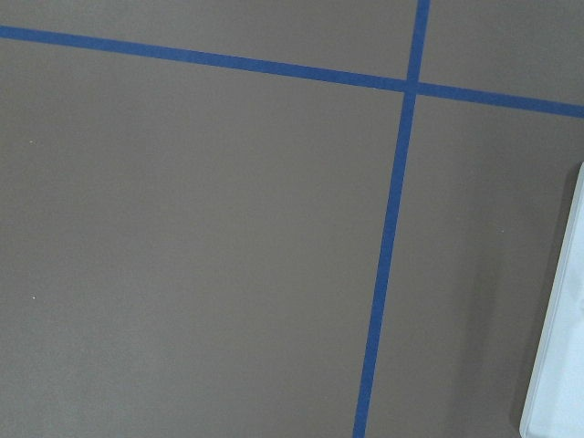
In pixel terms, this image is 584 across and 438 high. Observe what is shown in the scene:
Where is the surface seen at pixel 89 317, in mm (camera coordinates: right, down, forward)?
(-171, 81, 359)

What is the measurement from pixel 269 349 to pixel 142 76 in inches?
9.88

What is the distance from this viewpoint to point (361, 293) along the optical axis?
0.35 m

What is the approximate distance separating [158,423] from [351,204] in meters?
0.25

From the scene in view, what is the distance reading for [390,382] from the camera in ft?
1.16

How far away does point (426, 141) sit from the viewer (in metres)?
0.35

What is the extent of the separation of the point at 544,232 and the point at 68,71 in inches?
16.32

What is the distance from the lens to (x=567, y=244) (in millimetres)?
345

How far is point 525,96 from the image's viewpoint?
34.4 cm

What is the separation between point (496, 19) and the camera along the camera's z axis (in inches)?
13.47

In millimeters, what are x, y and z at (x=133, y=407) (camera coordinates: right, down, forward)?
(-135, 158, 361)

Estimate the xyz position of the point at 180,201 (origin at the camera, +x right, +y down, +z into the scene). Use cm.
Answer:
(-9.4, -1.7, 35.4)

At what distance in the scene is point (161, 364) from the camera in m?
0.36

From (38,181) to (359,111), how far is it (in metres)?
0.27

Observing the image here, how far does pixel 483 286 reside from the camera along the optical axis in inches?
13.78

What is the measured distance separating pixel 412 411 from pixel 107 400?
25.9 cm

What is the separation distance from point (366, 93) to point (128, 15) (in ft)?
0.68

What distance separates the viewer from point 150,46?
0.35m
